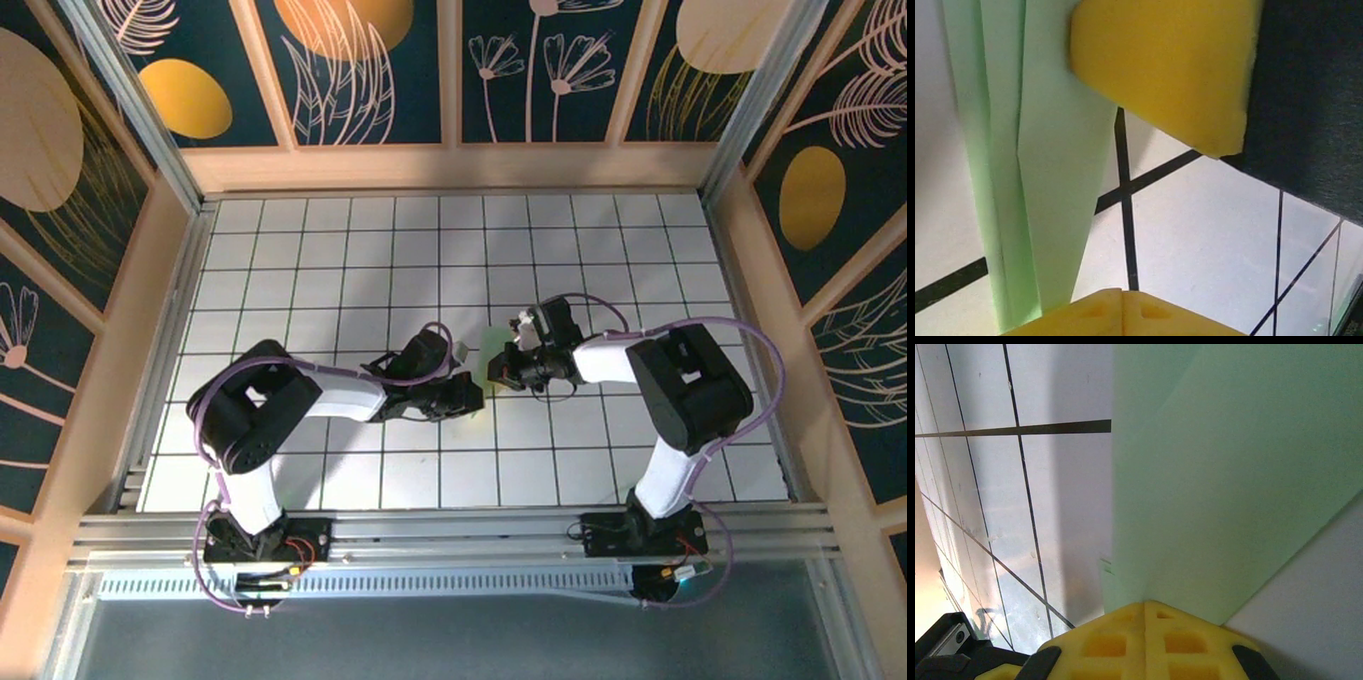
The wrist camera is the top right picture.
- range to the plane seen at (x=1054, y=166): 8.9 centimeters.
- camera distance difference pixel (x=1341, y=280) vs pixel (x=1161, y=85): 24.9 centimeters.
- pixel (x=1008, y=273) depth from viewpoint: 8.5 centimeters.
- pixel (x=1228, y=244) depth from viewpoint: 16.3 centimeters.
